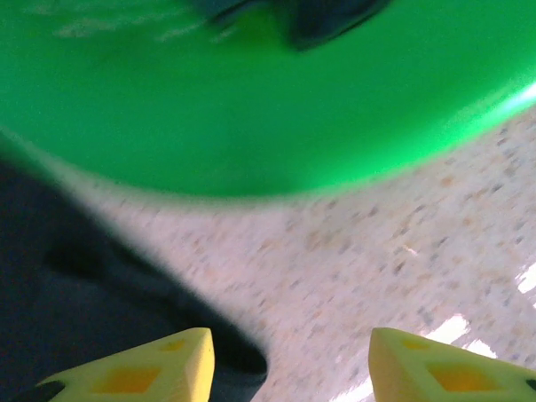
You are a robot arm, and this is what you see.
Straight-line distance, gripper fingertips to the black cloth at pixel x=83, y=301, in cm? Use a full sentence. The straight-line distance between the gripper tips and the black cloth at pixel x=83, y=301 is 15.1cm.
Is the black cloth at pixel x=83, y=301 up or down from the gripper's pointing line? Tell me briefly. Move the gripper down.
